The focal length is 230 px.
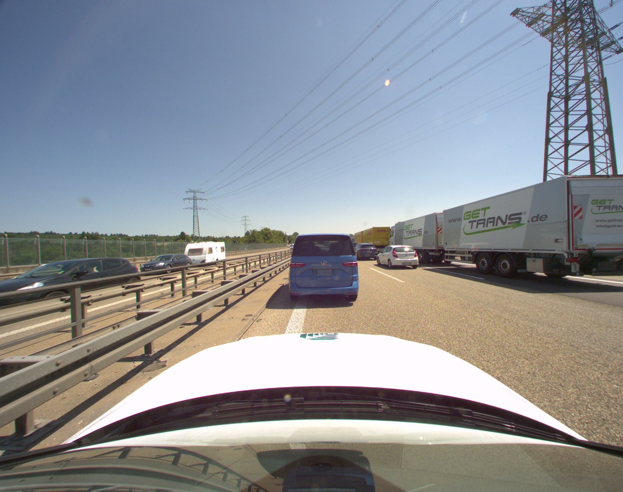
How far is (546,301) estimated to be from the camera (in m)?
5.97

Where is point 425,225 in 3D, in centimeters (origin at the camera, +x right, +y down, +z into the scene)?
(816, -142, 1729)

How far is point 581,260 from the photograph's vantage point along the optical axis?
7.57 meters

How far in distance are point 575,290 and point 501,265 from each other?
130 inches

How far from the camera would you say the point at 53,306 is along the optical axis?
384 centimetres

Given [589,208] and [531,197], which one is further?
[531,197]

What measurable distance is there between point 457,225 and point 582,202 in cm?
585

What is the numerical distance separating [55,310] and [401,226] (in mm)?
22566

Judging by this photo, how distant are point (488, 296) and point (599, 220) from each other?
4809mm

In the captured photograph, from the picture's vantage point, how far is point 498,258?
10565mm

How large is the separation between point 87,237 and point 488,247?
34384 mm

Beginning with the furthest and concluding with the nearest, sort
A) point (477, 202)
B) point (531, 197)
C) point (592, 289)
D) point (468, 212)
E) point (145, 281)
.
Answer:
point (468, 212) > point (477, 202) > point (531, 197) > point (592, 289) > point (145, 281)

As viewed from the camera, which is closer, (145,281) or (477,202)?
(145,281)

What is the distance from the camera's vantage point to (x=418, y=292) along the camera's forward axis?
24.2ft

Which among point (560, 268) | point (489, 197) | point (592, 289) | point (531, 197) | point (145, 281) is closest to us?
point (145, 281)

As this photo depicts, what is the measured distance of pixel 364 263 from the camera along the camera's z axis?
62.9ft

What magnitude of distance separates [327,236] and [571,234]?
805 cm

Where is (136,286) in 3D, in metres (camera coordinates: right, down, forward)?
(-4.60, 1.07, 5.96)

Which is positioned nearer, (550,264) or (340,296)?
(340,296)

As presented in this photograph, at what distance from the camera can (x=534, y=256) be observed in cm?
914

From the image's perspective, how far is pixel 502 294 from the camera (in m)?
6.87

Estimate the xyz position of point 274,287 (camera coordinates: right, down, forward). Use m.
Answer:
(-1.49, 1.50, 8.35)

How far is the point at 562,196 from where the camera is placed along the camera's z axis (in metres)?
7.41
